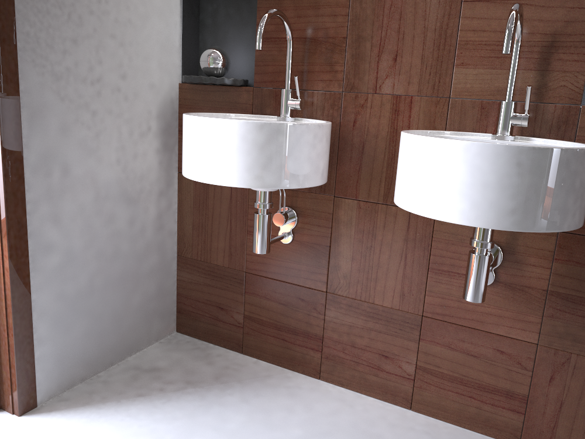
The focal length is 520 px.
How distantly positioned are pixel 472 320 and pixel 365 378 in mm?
411

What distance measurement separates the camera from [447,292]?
1.50m

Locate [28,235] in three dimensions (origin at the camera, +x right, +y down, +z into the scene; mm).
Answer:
(-716, 42, 1412)

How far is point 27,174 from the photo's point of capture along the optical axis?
1381 millimetres

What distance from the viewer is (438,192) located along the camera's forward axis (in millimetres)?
1059

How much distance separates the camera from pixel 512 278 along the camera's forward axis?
4.61ft

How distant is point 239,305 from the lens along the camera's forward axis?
6.15 ft

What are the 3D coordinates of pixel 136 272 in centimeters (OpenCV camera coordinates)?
(-54, 18, 180)

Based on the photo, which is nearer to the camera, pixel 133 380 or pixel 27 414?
pixel 27 414

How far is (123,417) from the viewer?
1.51 meters

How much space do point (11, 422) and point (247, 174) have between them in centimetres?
97

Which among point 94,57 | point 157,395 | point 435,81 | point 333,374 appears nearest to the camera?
point 435,81

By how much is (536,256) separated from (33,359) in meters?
1.42

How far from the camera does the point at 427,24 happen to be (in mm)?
1397

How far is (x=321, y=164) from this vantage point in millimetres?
1389

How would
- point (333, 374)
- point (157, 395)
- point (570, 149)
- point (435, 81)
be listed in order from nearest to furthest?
point (570, 149), point (435, 81), point (157, 395), point (333, 374)

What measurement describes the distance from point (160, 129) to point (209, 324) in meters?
0.74

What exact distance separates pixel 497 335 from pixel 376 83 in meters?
0.79

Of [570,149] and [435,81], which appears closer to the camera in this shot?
[570,149]

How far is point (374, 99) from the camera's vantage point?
59.2 inches

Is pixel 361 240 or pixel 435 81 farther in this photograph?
pixel 361 240

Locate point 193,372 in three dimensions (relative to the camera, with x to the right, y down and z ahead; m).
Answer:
(-0.34, 0.52, 1.77)

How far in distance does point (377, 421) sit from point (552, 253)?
2.29 feet
